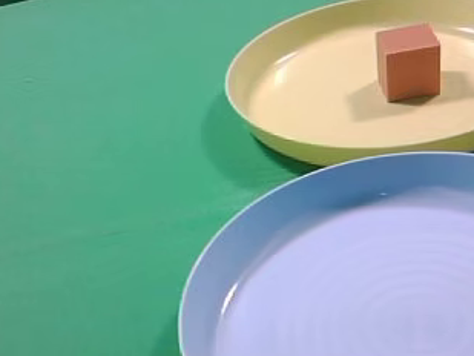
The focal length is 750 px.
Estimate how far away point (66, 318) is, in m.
0.361
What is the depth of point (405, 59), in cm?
45.0
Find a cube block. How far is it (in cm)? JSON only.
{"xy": [407, 62], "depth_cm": 45.1}
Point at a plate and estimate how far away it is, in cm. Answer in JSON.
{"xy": [296, 86], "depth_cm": 49.5}
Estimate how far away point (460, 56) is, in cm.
49.3
